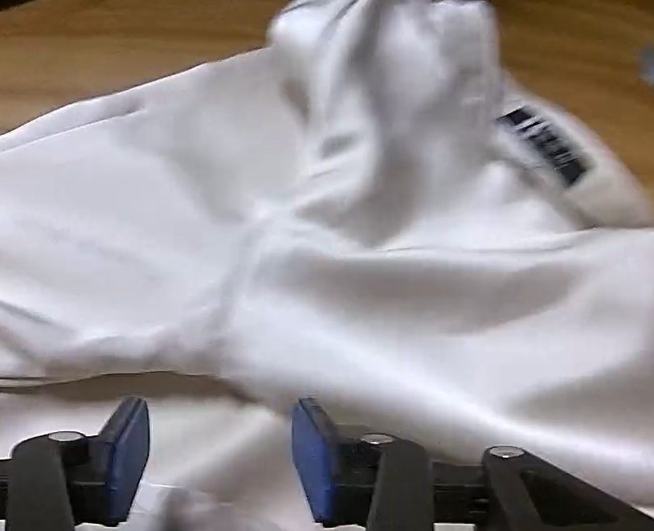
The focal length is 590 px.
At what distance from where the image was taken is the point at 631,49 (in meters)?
0.37

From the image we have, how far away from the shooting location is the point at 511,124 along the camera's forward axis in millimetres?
277

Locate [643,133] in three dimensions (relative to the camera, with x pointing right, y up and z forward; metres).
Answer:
(0.199, 0.079, 0.328)

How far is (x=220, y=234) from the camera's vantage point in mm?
247

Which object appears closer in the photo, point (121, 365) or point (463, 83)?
point (121, 365)

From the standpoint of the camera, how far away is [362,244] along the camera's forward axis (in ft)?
0.81

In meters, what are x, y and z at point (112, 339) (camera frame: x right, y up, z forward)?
(-0.075, -0.026, 0.202)

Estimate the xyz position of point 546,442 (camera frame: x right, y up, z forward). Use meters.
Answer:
(0.081, -0.062, 0.200)

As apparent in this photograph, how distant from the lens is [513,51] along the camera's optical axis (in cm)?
34.6

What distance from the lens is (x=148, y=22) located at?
322 millimetres

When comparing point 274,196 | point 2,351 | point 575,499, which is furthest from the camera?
point 274,196

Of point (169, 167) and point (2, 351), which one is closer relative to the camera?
point (2, 351)

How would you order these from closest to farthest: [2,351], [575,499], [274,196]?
[575,499]
[2,351]
[274,196]

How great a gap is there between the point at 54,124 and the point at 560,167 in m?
0.24

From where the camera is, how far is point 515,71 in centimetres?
33.4

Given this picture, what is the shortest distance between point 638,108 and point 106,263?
13.00 inches

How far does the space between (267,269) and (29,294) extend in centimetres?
9.5

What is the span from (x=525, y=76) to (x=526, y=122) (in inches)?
2.93

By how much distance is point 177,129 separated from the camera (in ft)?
0.91

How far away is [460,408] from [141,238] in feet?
0.47

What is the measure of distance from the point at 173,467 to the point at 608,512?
0.15 meters

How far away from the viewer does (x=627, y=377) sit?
213 mm

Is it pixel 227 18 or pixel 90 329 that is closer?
pixel 90 329
